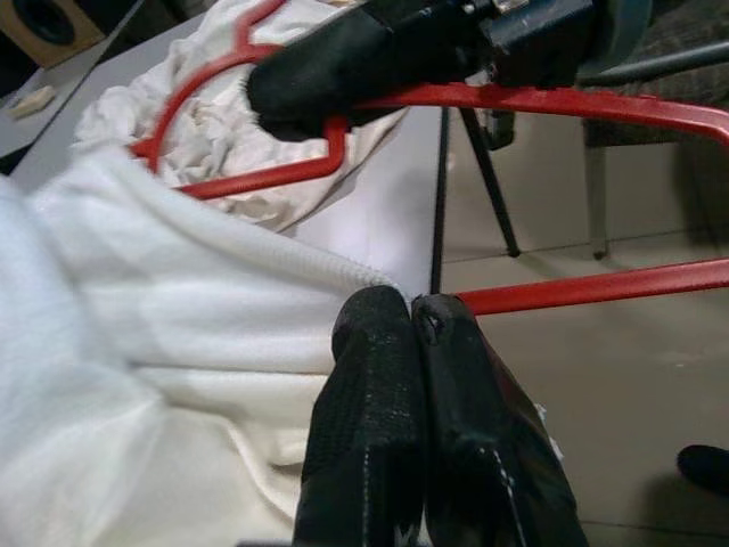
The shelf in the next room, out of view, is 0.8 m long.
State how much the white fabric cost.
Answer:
Can't tell from the photo.
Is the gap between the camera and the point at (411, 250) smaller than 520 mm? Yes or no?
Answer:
yes
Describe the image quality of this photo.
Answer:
The photo is somewhat soft and grainy, with indoor lighting.
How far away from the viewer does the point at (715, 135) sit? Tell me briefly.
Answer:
The depth of the point at (715, 135) is 116 mm.
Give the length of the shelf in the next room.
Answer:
0.8 m
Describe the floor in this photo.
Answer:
Light-coloured tiles
